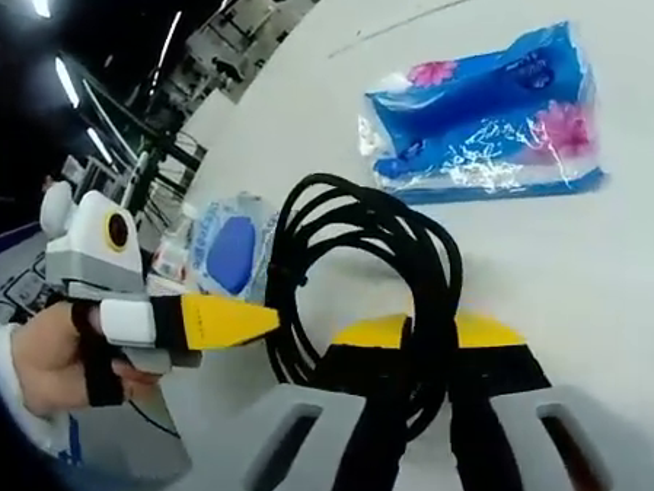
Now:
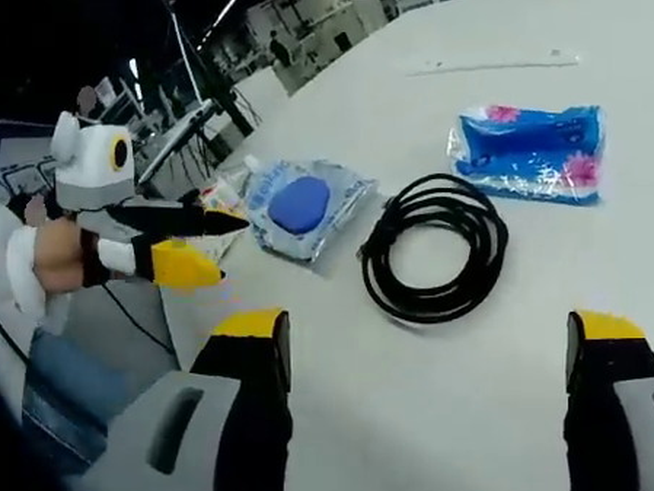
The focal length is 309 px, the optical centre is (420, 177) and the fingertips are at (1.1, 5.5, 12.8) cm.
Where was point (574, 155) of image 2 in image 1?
[547, 109]
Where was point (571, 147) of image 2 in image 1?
[540, 98]
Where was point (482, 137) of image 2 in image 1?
[404, 116]
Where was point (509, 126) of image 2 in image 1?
[439, 88]
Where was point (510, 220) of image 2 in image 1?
[472, 239]
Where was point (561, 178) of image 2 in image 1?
[538, 152]
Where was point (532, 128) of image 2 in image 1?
[471, 83]
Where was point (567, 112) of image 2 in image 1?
[518, 45]
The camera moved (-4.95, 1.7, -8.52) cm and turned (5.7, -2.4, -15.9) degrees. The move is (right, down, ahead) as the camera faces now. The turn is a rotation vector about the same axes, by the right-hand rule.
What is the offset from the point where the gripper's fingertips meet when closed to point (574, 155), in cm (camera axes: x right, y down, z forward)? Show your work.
Same point in image 1: (547, 109)
Lens distortion: noticeable, but triangulation still works here
With the camera's turn undone = (547, 109) rotated by (-5.7, 2.4, 15.9) degrees = (571, 178)
Shift in y = 178 − 155 = 23 px
Pixels from centre = 178 − 177 = 1 px
Depth = (focal length × move down − pixels from centre × move ahead) / shift = (309 × 1.7 − 1 × (-8.52)) / 23 = (525.3 − (-8.52)) / 23 = 533.82 / 23 = 23.2 cm
Right of the camera ≈ 12.7 cm
Down from the camera ≈ -1.8 cm
From the fingertips = (right, down, depth) − fingertips = (12.7, -1.8, 23.2) − (1.1, 5.5, 12.8) = (11.6, -7.3, 10.4) cm
Is that point where the fingertips would close? no
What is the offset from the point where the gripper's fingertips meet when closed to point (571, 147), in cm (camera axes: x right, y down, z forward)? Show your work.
Same point in image 1: (540, 98)
Lens distortion: noticeable, but triangulation still works here
With the camera's turn undone = (540, 98) rotated by (-5.7, 2.4, 15.9) degrees = (566, 166)
Shift in y = 166 − 147 = 19 px
Pixels from centre = 166 − 177 = -11 px
Depth = (focal length × move down − pixels from centre × move ahead) / shift = (309 × 1.7 − (-11) × (-8.52)) / 19 = (525.3 − 93.72) / 19 = 431.58 / 19 = 22.7 cm
Right of the camera ≈ 12.2 cm
Down from the camera ≈ -2.4 cm
From the fingertips = (right, down, depth) − fingertips = (12.2, -2.4, 22.7) − (1.1, 5.5, 12.8) = (11.1, -7.9, 9.9) cm
Is that point where the fingertips would close? no
